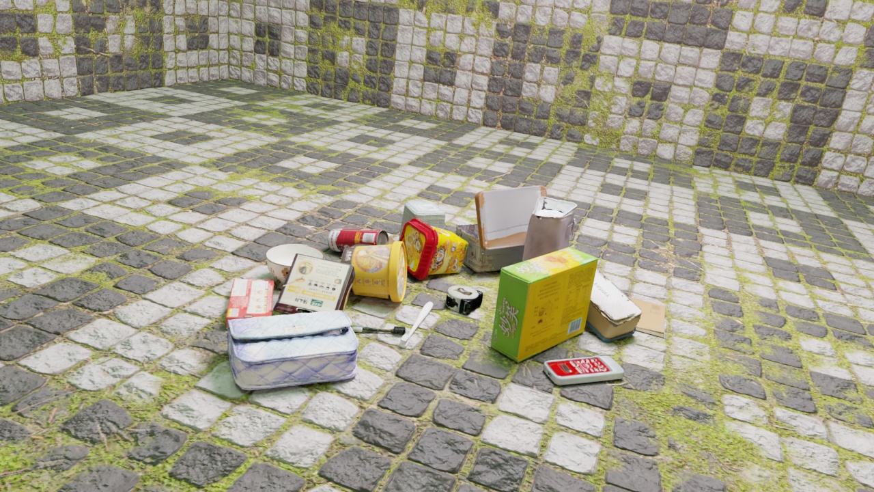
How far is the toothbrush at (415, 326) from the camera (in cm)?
115.5
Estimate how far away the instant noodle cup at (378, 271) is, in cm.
122.9
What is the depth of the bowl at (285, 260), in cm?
125.1
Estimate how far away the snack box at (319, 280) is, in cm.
113.7
